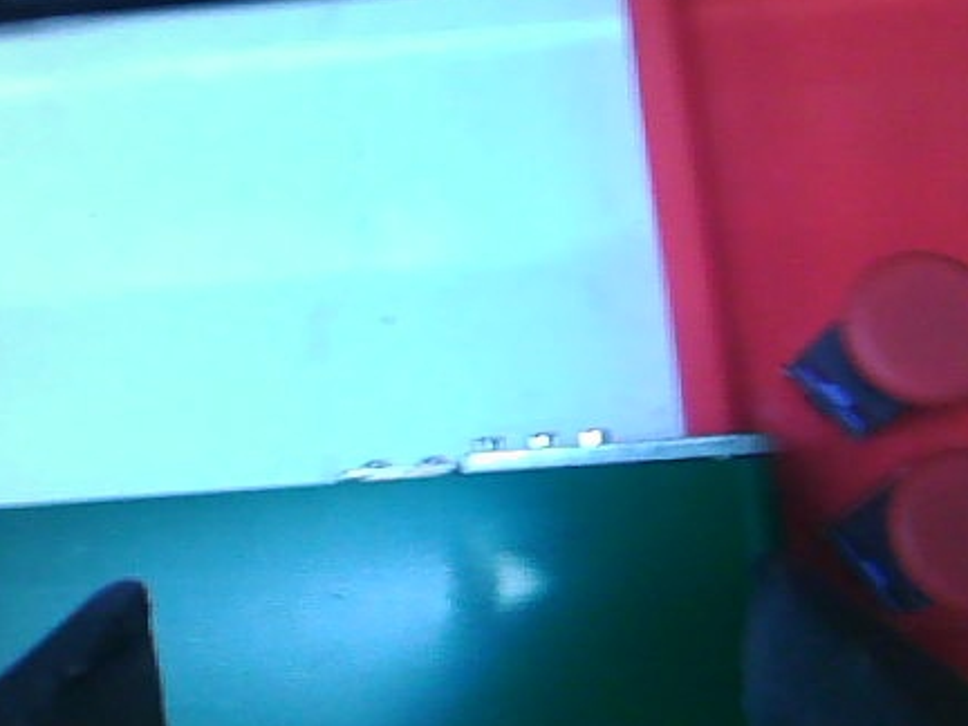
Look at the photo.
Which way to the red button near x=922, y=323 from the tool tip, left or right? right
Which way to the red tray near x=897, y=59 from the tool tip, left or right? right
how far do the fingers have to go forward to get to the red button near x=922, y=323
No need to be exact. 16 cm
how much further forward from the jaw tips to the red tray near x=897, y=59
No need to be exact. 27 cm
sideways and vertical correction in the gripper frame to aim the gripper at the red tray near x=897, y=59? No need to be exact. right by 14 cm, then up by 3 cm
